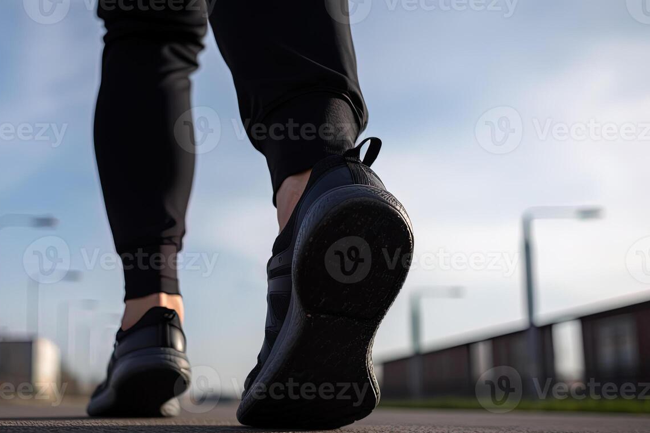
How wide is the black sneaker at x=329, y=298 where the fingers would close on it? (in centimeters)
9.6
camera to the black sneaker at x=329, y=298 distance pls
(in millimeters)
829
